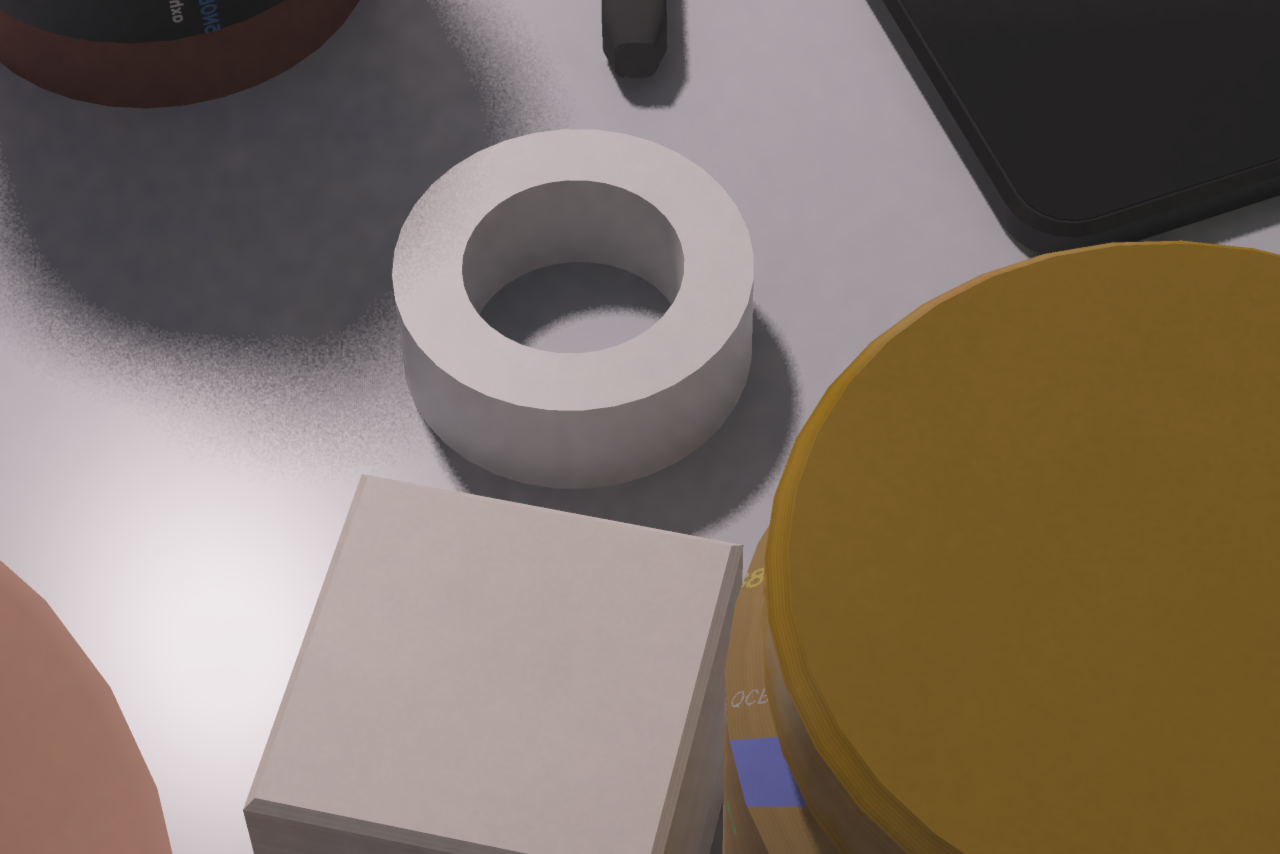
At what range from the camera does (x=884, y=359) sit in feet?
0.859

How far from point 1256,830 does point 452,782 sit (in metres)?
0.133

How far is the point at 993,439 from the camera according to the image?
257 millimetres

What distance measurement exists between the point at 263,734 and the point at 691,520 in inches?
2.67

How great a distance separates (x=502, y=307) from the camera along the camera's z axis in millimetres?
450

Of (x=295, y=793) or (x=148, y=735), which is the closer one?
(x=295, y=793)

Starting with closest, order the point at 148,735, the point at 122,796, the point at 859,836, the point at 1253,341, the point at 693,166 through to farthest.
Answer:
the point at 859,836 → the point at 1253,341 → the point at 122,796 → the point at 148,735 → the point at 693,166

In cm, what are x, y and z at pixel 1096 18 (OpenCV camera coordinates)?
(7.2, -6.4, 47.1)

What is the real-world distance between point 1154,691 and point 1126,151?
0.225m

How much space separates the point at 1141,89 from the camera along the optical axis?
46.3 cm

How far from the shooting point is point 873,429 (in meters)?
0.257

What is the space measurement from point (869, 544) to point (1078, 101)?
0.736 feet

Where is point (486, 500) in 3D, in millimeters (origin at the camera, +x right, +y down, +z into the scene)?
(-19, 9, 370)

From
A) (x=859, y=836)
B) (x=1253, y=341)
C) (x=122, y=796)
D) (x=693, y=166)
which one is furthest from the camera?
(x=693, y=166)

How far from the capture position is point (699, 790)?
0.368 m

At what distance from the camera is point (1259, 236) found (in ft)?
1.495

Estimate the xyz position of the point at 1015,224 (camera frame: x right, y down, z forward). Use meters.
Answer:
(0.057, -0.031, 0.452)

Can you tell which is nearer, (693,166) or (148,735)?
(148,735)

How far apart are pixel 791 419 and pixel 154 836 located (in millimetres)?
117

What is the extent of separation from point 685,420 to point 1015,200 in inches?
2.55

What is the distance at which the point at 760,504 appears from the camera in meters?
0.428

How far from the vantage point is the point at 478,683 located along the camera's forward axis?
35.5 cm

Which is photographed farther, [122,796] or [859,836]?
[122,796]
